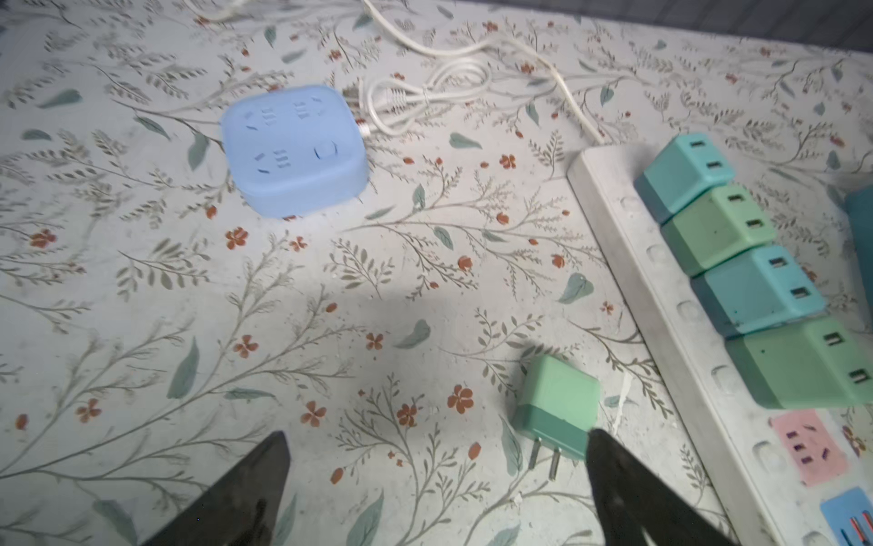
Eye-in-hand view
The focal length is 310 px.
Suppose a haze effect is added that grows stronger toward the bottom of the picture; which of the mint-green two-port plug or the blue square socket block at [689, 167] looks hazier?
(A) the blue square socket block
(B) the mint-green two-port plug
B

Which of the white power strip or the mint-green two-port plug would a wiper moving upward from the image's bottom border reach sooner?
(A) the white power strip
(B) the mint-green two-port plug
A

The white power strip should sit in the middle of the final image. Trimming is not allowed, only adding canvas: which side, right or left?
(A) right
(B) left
A

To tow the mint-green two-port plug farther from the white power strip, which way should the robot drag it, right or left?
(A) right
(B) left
B

